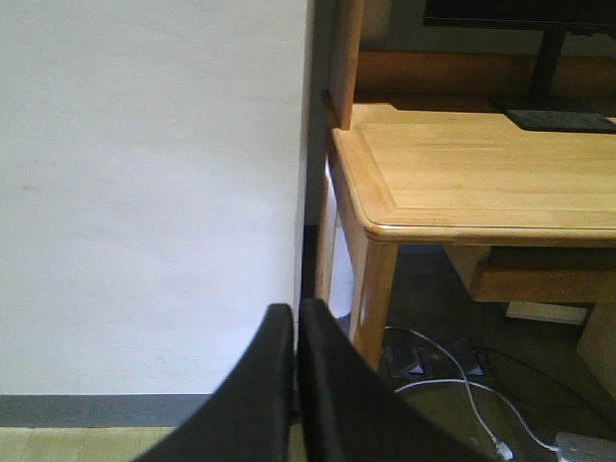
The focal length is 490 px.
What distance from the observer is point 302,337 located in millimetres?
103

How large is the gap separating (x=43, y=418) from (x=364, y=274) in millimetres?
877

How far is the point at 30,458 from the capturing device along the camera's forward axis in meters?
1.03

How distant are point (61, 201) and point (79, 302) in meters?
0.22

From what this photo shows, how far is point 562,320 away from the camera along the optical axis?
5.035 ft

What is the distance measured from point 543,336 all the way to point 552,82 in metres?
0.80

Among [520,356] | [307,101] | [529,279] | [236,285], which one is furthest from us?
[520,356]

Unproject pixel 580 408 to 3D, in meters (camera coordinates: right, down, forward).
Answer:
(0.678, 0.442, 1.279)

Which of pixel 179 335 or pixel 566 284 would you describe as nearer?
pixel 566 284

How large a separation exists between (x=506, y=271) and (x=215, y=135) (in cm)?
46.9

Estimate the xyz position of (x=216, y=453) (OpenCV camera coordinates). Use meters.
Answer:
(-0.011, 0.027, 0.062)

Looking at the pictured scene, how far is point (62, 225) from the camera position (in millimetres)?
847

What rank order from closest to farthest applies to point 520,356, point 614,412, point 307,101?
1. point 307,101
2. point 614,412
3. point 520,356

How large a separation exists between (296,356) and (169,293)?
0.88 m

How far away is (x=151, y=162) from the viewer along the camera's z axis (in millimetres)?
796

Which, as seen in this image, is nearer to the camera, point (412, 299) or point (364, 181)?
point (364, 181)

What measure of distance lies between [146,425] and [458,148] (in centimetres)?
88.2

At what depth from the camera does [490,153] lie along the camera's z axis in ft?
2.43

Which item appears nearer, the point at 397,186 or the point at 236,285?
the point at 397,186

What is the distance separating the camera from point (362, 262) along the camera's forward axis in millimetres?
605

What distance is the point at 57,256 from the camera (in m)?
0.88

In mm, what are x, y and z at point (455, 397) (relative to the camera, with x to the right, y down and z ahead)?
(371, 419, 1282)

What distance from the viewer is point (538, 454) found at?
1.16 meters
